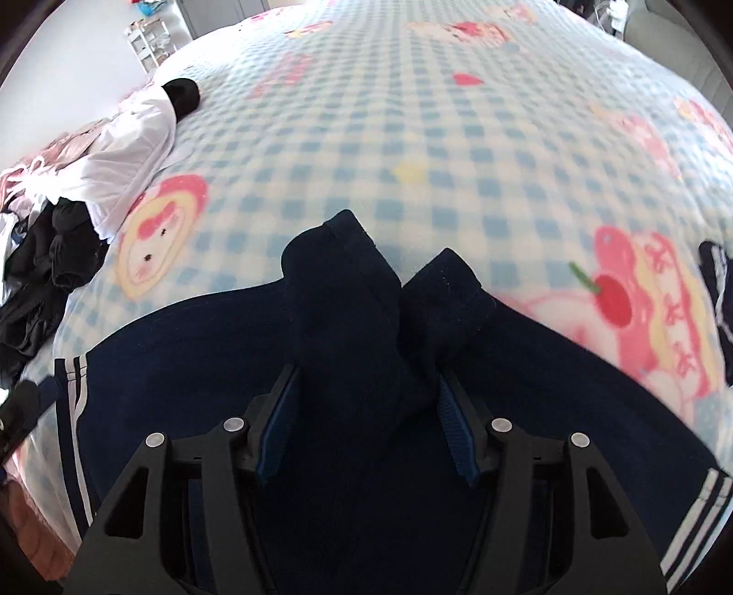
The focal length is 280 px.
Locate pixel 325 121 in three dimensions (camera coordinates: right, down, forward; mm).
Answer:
(-34, -147, 201)

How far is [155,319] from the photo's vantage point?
0.128m

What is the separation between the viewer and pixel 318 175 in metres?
0.168

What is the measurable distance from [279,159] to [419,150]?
100 millimetres

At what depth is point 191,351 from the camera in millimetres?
115

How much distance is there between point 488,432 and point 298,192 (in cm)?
16.0

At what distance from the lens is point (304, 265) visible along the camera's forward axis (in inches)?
4.46

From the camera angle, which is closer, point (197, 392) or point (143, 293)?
point (197, 392)

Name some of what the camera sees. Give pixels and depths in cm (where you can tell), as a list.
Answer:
- shorts [358,357]: 10.1 cm
- small navy striped garment [720,283]

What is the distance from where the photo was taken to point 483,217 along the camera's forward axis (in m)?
0.137

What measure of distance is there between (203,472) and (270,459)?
21 mm

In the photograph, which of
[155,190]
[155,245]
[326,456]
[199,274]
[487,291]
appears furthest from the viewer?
[155,190]

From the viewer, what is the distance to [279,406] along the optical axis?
85 mm

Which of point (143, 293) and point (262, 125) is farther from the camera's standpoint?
point (262, 125)

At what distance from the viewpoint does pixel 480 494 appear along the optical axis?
7.9cm

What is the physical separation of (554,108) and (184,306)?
352mm

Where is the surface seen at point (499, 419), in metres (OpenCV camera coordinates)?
(0.041, 0.037, 0.074)

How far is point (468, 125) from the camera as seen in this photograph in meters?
0.174
